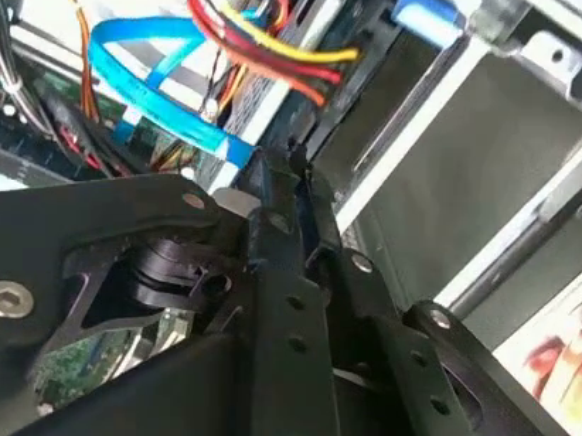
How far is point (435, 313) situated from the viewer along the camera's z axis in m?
0.123

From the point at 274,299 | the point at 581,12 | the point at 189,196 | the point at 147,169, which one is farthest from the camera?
the point at 147,169

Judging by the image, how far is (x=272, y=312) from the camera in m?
0.085

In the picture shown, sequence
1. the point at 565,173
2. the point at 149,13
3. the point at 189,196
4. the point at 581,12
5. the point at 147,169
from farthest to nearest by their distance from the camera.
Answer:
the point at 149,13 > the point at 147,169 > the point at 565,173 > the point at 581,12 > the point at 189,196

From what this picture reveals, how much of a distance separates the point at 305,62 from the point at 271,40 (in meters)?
0.011

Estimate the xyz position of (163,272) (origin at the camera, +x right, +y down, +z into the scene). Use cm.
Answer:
(-2.4, 1.0, 10.5)

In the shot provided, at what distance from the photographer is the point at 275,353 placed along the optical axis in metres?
0.077

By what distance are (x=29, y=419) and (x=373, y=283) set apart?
76 mm

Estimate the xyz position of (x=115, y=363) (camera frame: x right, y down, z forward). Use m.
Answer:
(-0.100, 0.083, 0.314)

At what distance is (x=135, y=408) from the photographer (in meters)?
0.066

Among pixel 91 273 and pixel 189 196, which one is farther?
pixel 189 196

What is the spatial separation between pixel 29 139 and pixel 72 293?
0.231 meters

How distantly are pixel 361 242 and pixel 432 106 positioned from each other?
135 mm

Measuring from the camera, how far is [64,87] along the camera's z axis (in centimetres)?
29.4

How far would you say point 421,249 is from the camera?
250 mm

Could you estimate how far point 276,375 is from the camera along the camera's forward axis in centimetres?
7.3

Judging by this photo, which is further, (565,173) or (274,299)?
(565,173)

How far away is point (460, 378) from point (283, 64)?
91 millimetres

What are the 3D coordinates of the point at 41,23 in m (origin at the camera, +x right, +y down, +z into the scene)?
(-0.129, -0.101, 0.281)

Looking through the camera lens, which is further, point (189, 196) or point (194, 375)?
point (189, 196)

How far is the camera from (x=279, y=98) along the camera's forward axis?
165 mm

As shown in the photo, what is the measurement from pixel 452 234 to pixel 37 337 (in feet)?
0.638

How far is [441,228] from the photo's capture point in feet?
0.798
